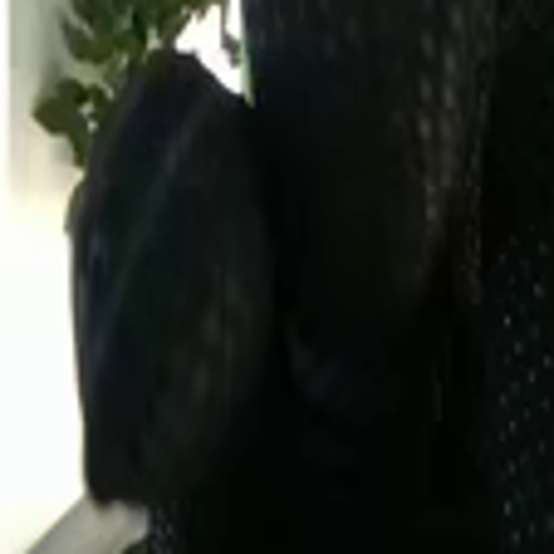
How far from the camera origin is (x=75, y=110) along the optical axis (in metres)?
2.548

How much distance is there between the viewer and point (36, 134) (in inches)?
99.50

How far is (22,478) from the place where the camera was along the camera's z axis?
2.587 meters

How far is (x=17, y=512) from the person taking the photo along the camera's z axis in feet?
8.524

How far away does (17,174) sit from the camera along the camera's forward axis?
2472mm

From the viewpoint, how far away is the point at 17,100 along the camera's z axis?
2.500m

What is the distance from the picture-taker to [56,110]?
8.267 feet
